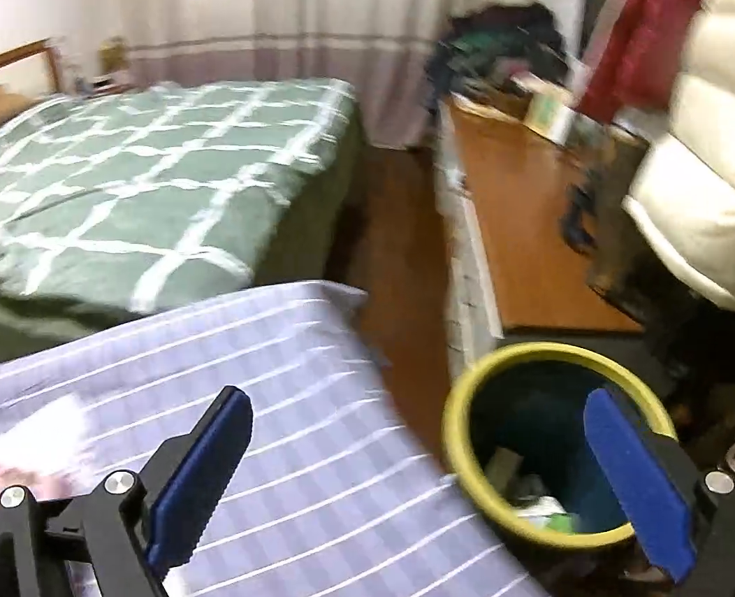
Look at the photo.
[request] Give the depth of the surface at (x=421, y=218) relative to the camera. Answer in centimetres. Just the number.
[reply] 216.5
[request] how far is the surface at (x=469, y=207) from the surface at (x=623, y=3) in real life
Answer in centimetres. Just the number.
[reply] 65.1
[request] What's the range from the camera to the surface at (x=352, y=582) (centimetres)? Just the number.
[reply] 21.8
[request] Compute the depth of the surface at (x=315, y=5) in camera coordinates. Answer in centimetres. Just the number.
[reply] 234.0
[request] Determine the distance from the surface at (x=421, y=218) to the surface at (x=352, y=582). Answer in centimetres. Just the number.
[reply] 205.2
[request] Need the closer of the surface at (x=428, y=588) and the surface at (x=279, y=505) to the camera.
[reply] surface at (x=428, y=588)
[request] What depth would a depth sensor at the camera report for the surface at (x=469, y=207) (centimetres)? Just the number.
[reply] 103.6
